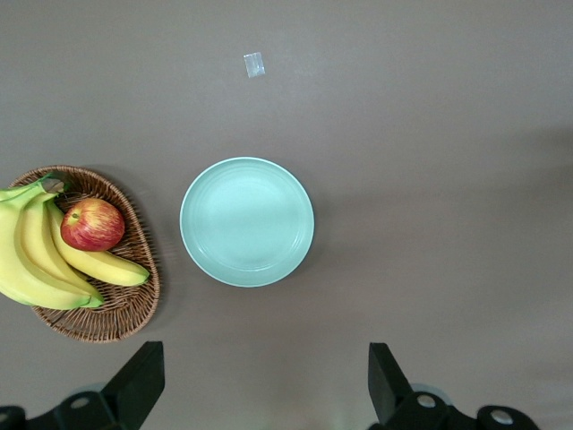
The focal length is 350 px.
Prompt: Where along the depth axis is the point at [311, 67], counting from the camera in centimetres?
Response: 48.8 cm

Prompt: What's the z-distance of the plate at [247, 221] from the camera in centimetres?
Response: 53.2 cm

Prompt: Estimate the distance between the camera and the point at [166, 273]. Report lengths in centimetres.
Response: 55.4 cm

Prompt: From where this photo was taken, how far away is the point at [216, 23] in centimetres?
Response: 47.2 cm

